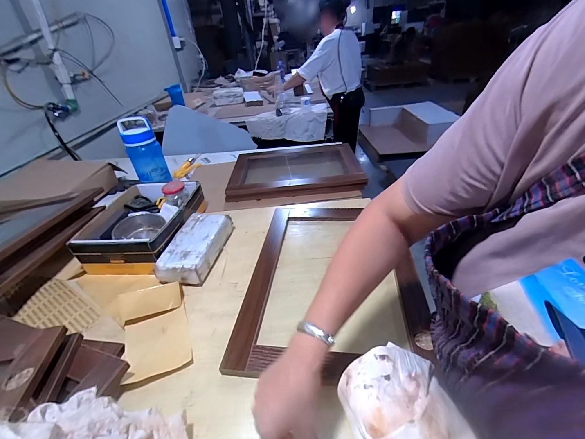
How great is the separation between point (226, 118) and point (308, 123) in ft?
1.97

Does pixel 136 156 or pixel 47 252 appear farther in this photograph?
pixel 136 156

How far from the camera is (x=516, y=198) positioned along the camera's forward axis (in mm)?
224

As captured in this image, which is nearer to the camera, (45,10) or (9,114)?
(9,114)

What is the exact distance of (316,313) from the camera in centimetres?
33.3

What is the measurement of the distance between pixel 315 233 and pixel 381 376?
46.2 cm

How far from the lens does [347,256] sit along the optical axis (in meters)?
0.33

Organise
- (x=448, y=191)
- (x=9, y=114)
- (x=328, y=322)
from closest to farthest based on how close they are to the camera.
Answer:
(x=448, y=191) < (x=328, y=322) < (x=9, y=114)

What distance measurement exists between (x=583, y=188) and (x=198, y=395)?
50.2cm

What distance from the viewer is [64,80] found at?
1.36m

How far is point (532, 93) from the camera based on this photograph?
7.40 inches

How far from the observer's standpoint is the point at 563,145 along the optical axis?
0.18 meters

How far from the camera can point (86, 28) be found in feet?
5.66

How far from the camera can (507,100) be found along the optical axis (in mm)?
205

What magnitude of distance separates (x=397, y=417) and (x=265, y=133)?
1875 millimetres

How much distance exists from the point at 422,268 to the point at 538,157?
26.9 centimetres

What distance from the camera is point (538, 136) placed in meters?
0.19

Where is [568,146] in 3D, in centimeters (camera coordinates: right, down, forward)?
(17.8, -4.7, 17.3)

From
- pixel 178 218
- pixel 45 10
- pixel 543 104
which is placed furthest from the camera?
pixel 45 10

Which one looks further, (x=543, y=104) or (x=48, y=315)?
(x=48, y=315)

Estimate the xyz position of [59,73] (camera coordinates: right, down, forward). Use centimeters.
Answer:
(-116.0, -72.8, 134.2)

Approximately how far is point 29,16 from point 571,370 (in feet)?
6.52

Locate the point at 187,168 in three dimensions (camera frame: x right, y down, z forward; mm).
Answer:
(-472, -228, 1204)
